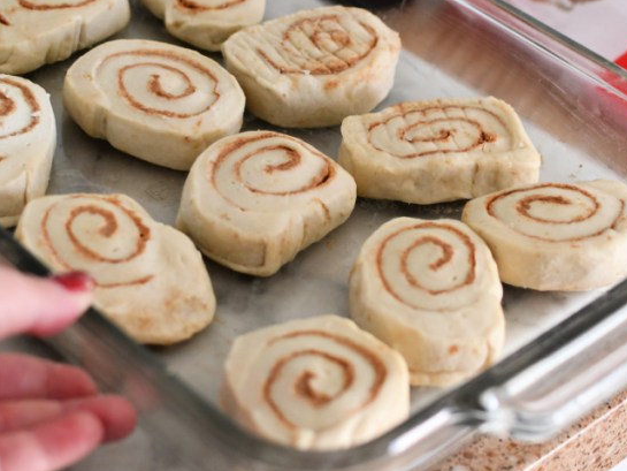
Depth estimate for the glass pan handle at pixel column 606, row 352, please. In inches, please. Tell me briefly. I'd estimate 22.7 inches.
Depth estimate for the unbaked cinnamon roll at pixel column 437, row 151, please. In inches, please. Tell me briefly. I'd estimate 26.7 inches.
Depth estimate for the spot at column 559, row 290, please. In inches, please. Tell me briefly. I'd estimate 25.4 inches.
Depth estimate for the spot at column 388, row 160, please. In inches, please. Tell me briefly. I'd estimate 26.5 inches.
Depth estimate for the spot at column 250, row 207, please. In inches, please. Tell me briefly. I'd estimate 25.3 inches.
Depth estimate for the spot at column 253, row 250, please. In inches, please. Tell me briefly. I'd estimate 25.0 inches.
Please determine how far apart the glass pan handle at pixel column 606, row 352 and the unbaked cinnamon roll at pixel column 437, row 151 are. In inches, please. Tell me briefly. Around 5.1 inches, point to point.
